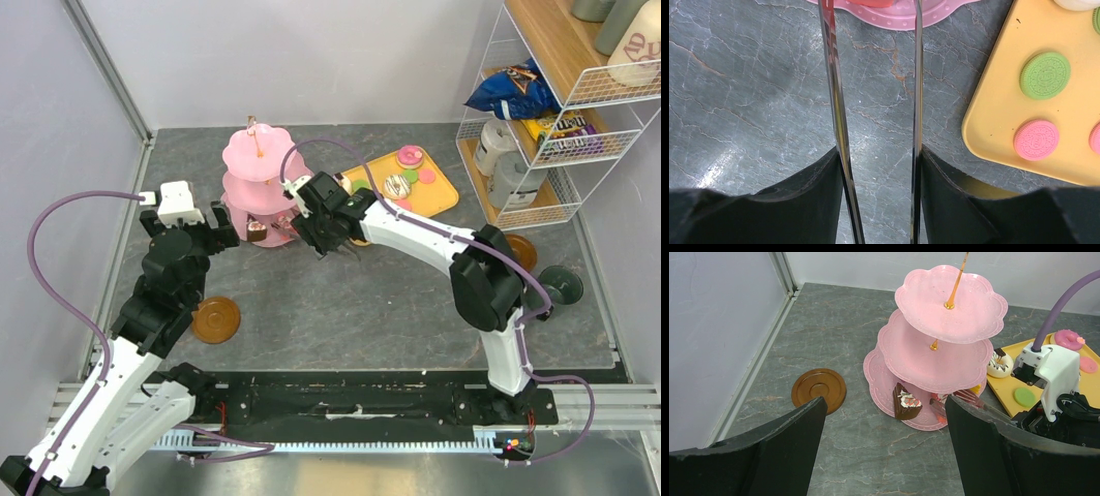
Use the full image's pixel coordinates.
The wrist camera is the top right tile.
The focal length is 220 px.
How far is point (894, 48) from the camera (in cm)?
20.2
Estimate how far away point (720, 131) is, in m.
0.222
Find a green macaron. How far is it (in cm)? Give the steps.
Position in the image: (1045, 76)
Edge pixels: (1020, 75), (1069, 75)
Apparent size = 1069 - 1020 = 49 px
Physical size ≈ 4.7 cm
Distance = focal length × physical size / apparent size = 220 × 4.7 / 49 = 21.1 cm
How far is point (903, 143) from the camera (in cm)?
23.1
